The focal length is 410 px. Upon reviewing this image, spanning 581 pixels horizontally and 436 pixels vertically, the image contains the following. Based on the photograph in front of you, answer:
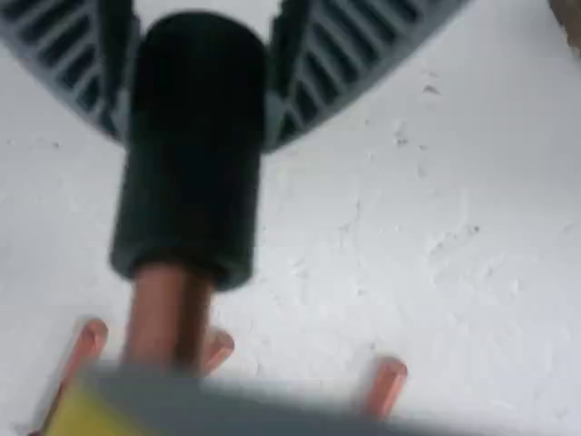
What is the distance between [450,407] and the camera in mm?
210

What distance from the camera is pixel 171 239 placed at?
85mm

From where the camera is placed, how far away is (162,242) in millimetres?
85

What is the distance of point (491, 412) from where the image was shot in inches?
8.21

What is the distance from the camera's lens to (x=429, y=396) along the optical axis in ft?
0.698

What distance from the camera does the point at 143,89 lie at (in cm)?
10.0

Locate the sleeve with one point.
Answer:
[191, 183]

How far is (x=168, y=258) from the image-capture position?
0.087 metres
